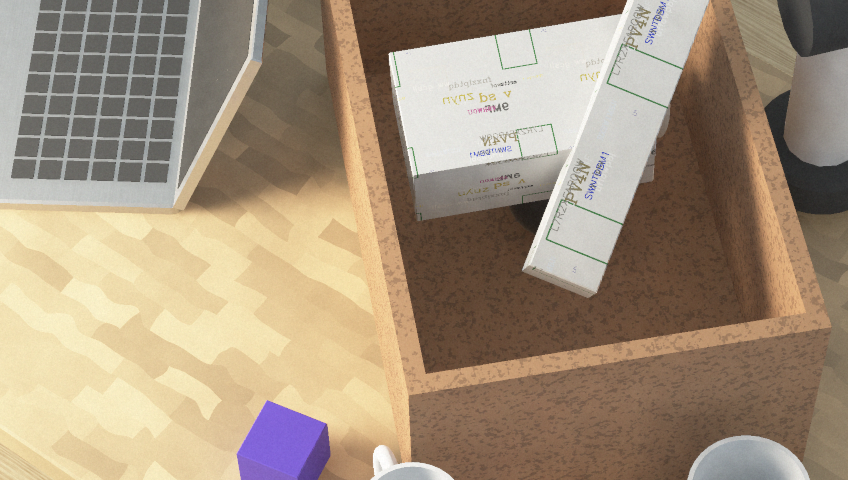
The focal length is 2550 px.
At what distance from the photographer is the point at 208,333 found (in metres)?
1.75

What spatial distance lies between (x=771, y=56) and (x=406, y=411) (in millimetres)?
1348

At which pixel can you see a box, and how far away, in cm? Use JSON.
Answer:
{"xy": [496, 114], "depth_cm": 163.2}

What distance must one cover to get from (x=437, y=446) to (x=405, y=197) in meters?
0.28

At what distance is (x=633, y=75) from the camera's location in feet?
5.29

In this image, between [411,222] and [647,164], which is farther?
[411,222]

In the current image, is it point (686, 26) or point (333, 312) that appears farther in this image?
point (333, 312)

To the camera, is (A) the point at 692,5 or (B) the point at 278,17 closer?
(A) the point at 692,5

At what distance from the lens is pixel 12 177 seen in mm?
1805

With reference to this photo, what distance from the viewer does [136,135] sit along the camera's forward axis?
182.3 cm

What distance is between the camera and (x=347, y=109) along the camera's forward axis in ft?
5.52

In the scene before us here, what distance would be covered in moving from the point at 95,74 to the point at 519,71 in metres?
0.37

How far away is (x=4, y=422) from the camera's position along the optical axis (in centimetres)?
171.0

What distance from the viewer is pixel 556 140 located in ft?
5.32

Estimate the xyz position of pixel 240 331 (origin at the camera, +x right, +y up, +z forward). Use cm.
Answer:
(-12.6, -6.3, 174.6)

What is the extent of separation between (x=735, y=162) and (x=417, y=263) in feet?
0.78

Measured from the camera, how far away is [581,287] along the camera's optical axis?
159.9 centimetres

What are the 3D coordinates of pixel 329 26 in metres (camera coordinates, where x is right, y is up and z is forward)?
(-0.065, 0.146, 1.740)
